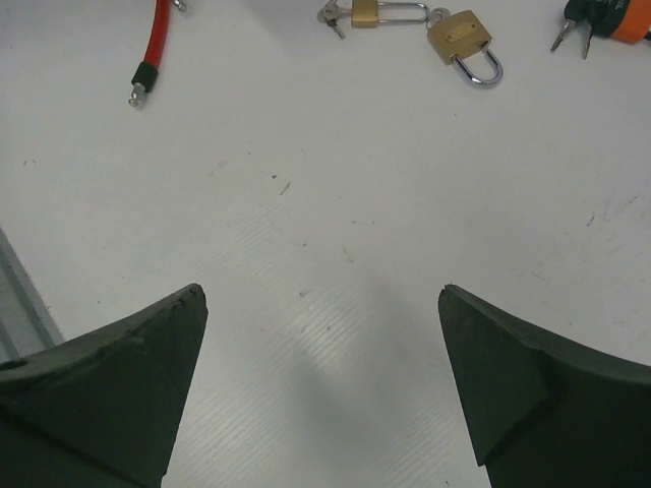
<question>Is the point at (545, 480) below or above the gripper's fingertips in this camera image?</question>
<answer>In the camera image, the point at (545, 480) is below the gripper's fingertips.</answer>
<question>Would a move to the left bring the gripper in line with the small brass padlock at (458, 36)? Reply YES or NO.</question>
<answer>NO</answer>
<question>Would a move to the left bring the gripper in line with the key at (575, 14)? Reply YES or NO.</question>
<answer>NO</answer>
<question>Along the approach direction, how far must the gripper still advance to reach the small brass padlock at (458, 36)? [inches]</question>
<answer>About 12.3 inches.</answer>
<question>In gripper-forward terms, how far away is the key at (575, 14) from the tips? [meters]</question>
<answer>Estimated 0.324 meters.</answer>
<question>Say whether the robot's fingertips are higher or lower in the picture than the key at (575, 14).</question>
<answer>The robot's fingertips are lower in the picture.</answer>
